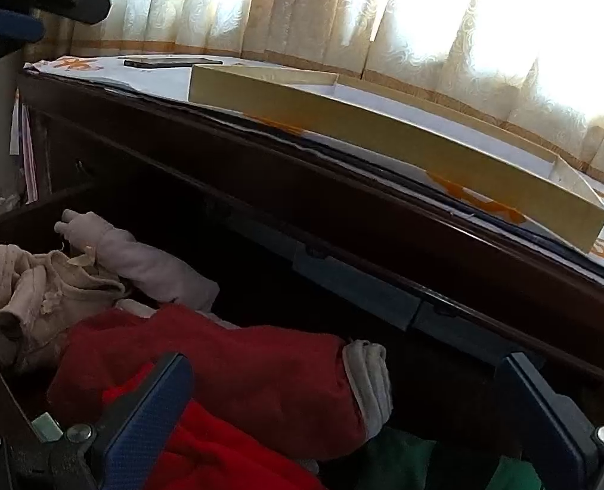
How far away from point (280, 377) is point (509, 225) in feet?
0.37

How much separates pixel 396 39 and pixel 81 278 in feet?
2.03

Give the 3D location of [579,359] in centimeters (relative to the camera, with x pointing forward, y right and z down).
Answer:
(12.3, 12.2, 5.1)

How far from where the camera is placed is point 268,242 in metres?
0.39

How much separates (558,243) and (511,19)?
53.8cm

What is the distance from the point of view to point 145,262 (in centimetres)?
23.7

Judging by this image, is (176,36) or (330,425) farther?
(176,36)

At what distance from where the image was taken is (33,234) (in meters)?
0.22

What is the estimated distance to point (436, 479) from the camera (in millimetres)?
158

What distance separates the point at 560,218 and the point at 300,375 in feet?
0.42

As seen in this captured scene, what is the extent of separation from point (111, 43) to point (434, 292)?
129.9 cm

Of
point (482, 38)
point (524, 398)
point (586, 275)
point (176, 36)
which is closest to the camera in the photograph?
point (524, 398)

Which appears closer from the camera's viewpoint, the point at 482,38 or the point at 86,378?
the point at 86,378

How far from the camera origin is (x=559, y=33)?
0.41m

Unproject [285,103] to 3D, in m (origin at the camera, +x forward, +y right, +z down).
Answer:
(0.182, -0.010, -0.074)

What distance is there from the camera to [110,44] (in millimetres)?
992

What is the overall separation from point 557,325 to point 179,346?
16.2 cm

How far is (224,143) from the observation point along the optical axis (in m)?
0.18

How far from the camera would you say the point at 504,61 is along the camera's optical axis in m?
0.49

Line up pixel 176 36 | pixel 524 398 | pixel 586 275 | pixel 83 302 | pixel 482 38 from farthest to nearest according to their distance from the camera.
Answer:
pixel 176 36 > pixel 482 38 > pixel 83 302 > pixel 586 275 > pixel 524 398

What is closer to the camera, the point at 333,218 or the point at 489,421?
the point at 333,218

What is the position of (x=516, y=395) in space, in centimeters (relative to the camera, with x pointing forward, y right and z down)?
(9.0, 6.3, 4.5)

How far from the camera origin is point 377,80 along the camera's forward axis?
2.074 ft
